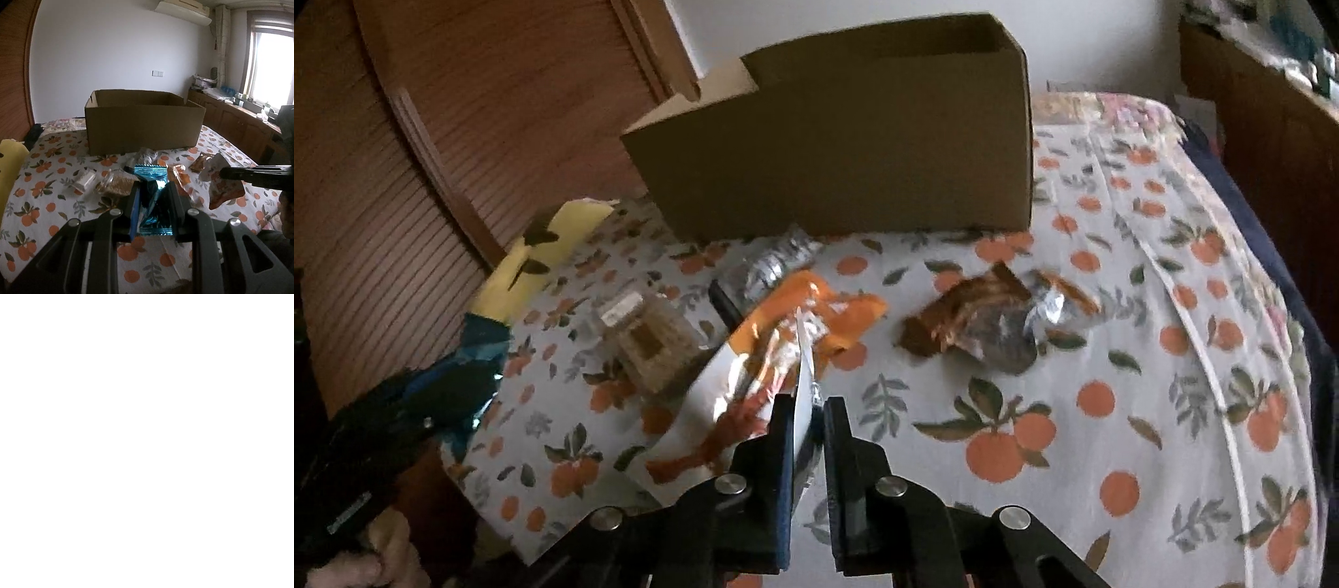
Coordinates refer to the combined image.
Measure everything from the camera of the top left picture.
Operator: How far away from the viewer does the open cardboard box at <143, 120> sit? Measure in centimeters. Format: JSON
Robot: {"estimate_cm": 31.4}
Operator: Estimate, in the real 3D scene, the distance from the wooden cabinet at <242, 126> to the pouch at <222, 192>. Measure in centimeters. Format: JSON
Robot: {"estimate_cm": 148.1}
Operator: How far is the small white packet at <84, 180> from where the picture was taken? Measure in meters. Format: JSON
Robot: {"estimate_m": 0.238}
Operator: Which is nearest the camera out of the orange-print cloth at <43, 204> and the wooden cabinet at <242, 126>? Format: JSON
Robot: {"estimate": "orange-print cloth"}
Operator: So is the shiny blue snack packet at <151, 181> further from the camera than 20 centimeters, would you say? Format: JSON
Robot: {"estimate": false}
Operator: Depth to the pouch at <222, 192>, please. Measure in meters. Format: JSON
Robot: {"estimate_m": 0.193}
